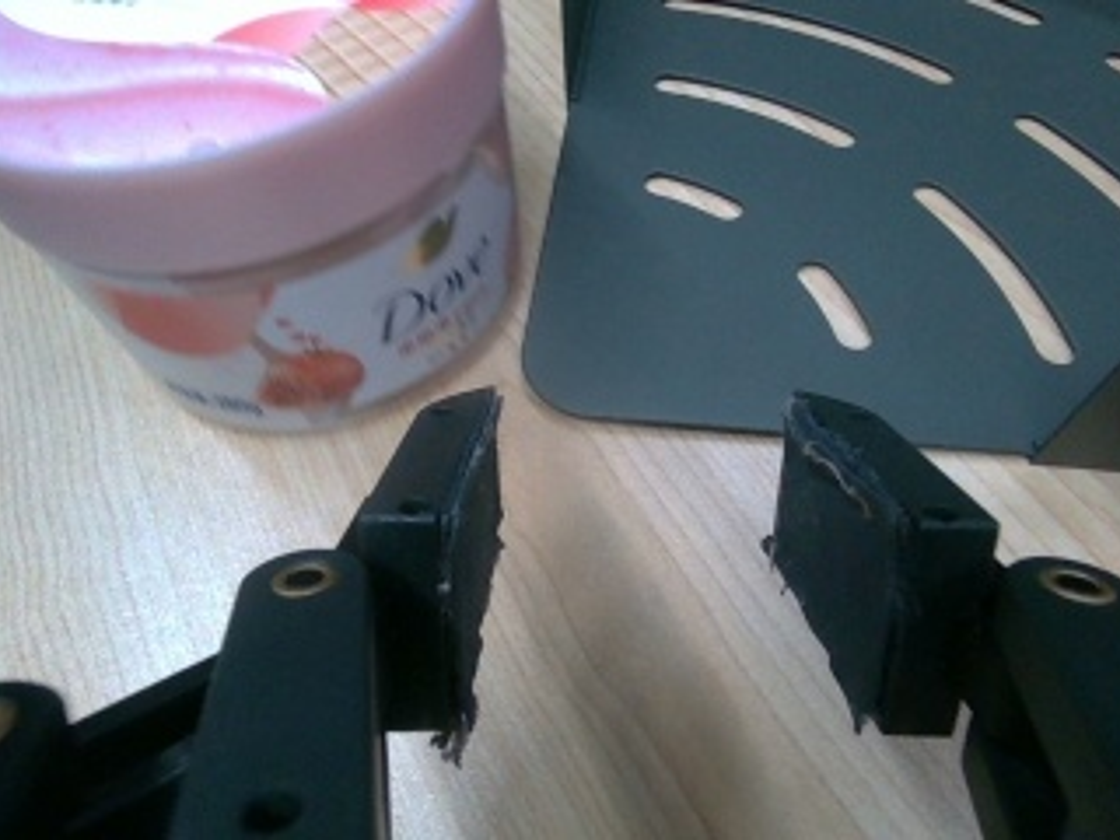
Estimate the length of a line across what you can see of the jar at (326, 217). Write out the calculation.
Physical span ≈ 8.3 cm
Opposite edges: (1, 217), (512, 217)
Span in pixels = 512 - 1 = 511 px
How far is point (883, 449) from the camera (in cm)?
8.4
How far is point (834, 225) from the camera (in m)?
0.180
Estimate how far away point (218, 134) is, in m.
0.099
